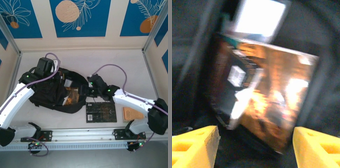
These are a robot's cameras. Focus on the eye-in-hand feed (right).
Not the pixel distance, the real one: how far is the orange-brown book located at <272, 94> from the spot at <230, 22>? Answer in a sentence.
That's roughly 16.2 cm.
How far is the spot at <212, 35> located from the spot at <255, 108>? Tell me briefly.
Straight line: 16.5 cm.
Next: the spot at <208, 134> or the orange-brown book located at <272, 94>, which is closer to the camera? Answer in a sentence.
Pretty sure it's the spot at <208, 134>.
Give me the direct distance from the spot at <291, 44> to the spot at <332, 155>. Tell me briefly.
~17.7 cm
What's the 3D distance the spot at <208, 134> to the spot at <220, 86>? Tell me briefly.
Close to 19.4 cm.
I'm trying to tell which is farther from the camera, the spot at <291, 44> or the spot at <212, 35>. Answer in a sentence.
I'd go with the spot at <212, 35>.
